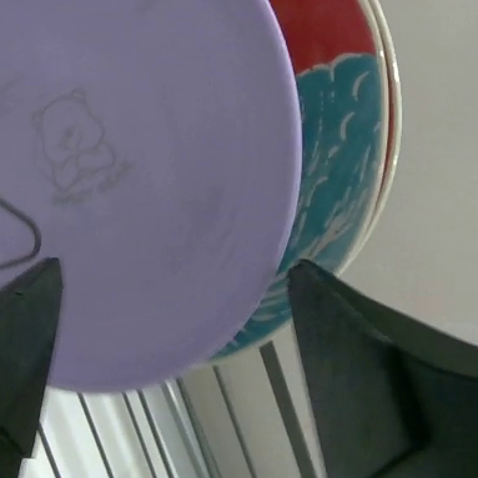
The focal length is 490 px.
Input: Swiping the small bear drawing seen at 74,152 away from the gripper: right or left, from the camera's view?
Output: left
Input: If this image were projected onto a see-through screen, is the lilac plate seen at 144,135 on the right or left for viewers behind the screen?
Output: right
